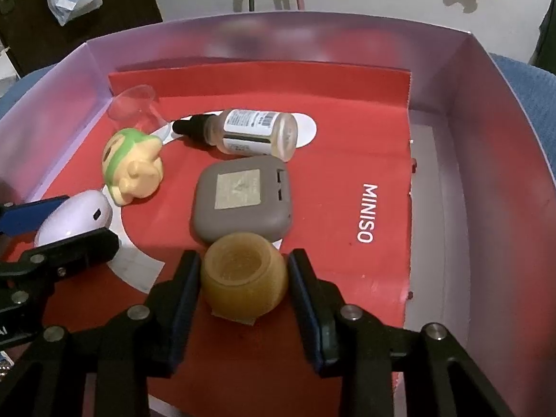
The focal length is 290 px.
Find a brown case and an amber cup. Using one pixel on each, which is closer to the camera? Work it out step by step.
Brown case: pixel (242, 203), depth ≈ 13.8 cm
Amber cup: pixel (245, 275), depth ≈ 10.3 cm
Depths: 10.3 < 13.8
Answer: amber cup
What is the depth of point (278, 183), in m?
0.142
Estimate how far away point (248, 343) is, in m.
0.111
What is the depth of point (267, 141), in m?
0.155
